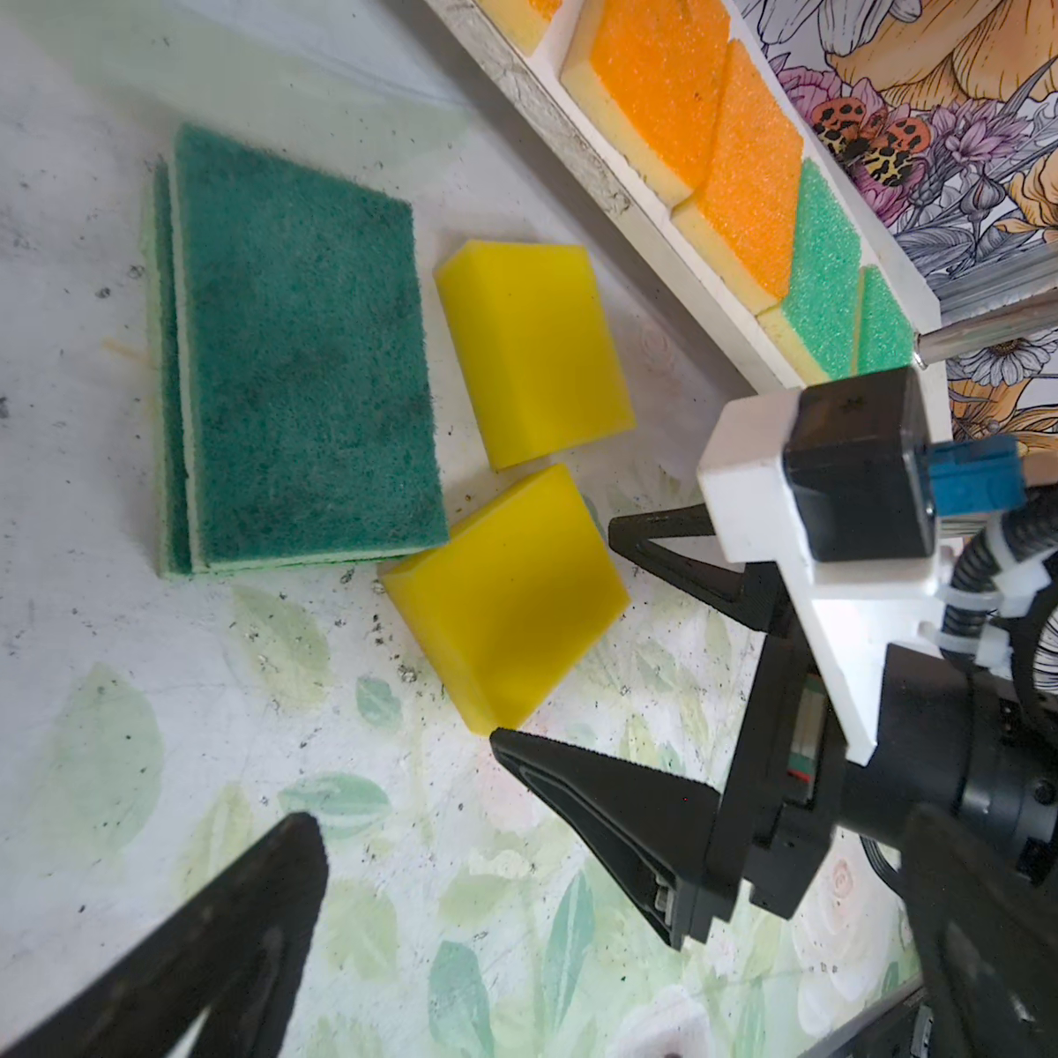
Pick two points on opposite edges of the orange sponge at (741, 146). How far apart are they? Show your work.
Real span ≈ 11.9 cm
Endpoints: (728, 286), (750, 56)
Apparent span = sqrt((750 - 728)^2 + (286 - 56)^2) = 231 px
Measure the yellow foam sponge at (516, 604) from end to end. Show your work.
Real span ≈ 8.9 cm
Endpoints: (427, 658), (606, 550)
Apparent span = sqrt((606 - 427)^2 + (658 - 550)^2) = 209 px
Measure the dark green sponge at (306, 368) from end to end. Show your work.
Real span ≈ 11.5 cm
Endpoints: (293, 163), (320, 561)
Apparent span = sqrt((320 - 293)^2 + (561 - 163)^2) = 399 px
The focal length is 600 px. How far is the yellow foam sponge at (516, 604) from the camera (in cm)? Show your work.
Distance from the camera = focal length * real span / apparent span = 600 * 8.9 / 209 = 25.6 cm
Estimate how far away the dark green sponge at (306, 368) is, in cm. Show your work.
Distance from the camera = focal length * real span / apparent span = 600 * 11.5 / 399 = 17.3 cm
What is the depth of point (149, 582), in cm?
17.6
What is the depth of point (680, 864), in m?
0.14
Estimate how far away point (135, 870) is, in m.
0.16
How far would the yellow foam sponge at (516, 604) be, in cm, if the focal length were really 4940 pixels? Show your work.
Distance from the camera = focal length * real span / apparent span = 4940 * 8.9 / 209 = 210.4 cm
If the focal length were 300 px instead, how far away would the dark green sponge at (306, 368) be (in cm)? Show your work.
Distance from the camera = focal length * real span / apparent span = 300 * 11.5 / 399 = 8.6 cm
